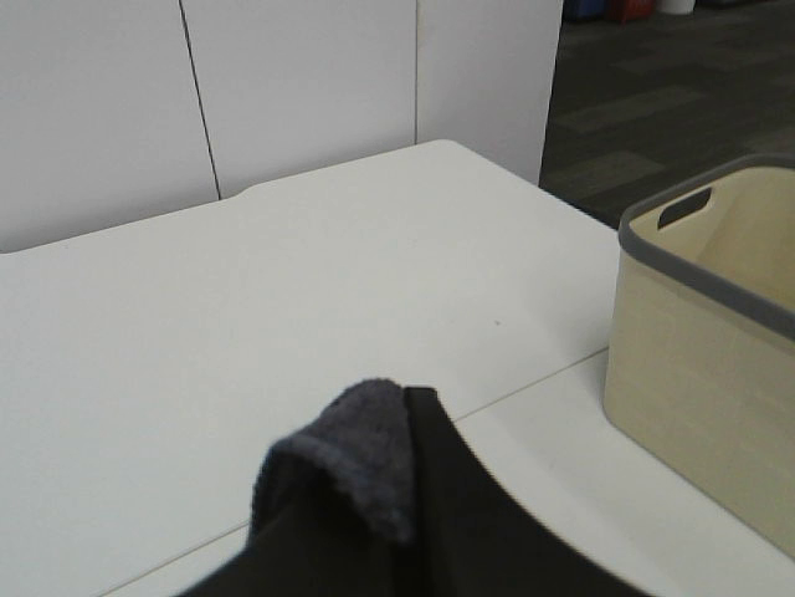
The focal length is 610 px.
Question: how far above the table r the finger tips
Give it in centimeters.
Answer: ~36 cm.

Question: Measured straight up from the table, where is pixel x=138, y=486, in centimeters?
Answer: ~0 cm.

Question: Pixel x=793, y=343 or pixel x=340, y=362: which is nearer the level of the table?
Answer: Pixel x=340, y=362.

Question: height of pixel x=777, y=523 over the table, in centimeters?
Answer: ~3 cm.

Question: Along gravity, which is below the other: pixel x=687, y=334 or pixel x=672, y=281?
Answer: Pixel x=687, y=334.

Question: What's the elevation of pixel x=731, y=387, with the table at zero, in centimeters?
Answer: ~12 cm.

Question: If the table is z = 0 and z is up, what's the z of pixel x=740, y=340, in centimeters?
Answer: ~17 cm.

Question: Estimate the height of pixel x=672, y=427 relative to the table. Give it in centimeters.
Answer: ~5 cm.

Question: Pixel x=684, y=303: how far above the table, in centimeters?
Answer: ~17 cm.

